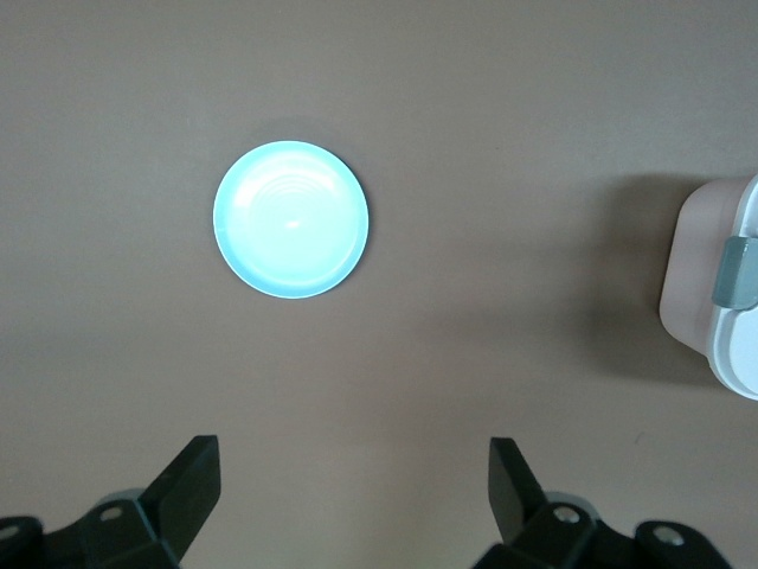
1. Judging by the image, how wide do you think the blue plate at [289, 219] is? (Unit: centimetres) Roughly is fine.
19 cm
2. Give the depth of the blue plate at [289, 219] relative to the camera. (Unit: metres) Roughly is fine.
0.55 m
